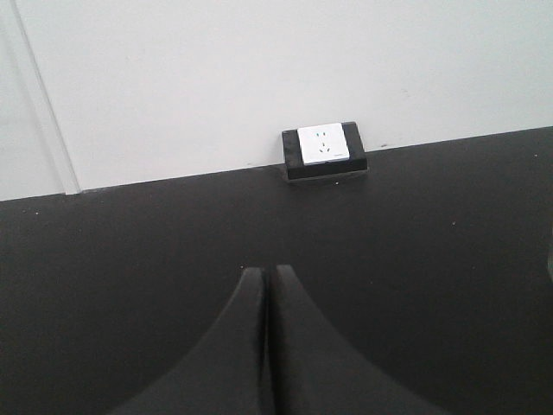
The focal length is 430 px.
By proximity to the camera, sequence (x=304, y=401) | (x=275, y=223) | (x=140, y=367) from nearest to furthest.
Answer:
(x=304, y=401) < (x=140, y=367) < (x=275, y=223)

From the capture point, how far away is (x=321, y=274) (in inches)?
20.40

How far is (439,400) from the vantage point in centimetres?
34.7

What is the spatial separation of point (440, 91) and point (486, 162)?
0.545ft

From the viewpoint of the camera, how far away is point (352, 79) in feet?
2.635

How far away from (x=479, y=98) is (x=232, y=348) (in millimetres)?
881

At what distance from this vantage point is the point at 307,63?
31.05 inches

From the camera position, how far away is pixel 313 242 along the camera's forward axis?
0.587 meters

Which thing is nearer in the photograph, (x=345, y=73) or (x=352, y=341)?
(x=352, y=341)

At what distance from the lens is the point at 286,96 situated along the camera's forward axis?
0.814 m

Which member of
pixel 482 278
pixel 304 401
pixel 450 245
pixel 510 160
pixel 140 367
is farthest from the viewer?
pixel 510 160

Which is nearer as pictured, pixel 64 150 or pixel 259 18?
pixel 259 18

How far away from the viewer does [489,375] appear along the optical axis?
0.361 metres

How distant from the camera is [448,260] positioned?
1.671ft

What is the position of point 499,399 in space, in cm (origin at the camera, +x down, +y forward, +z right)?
(16.8, 34.1, 18.6)

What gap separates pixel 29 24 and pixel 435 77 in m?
0.734

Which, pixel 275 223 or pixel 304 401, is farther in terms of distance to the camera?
pixel 275 223

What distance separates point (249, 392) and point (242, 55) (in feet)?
2.517

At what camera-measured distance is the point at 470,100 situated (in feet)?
2.715

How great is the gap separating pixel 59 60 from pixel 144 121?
0.582ft

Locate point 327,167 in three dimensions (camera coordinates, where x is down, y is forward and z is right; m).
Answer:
(-0.038, 0.777, 0.111)

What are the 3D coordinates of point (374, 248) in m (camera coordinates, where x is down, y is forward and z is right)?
(0.079, 0.553, 0.141)

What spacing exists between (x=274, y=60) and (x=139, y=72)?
248 millimetres
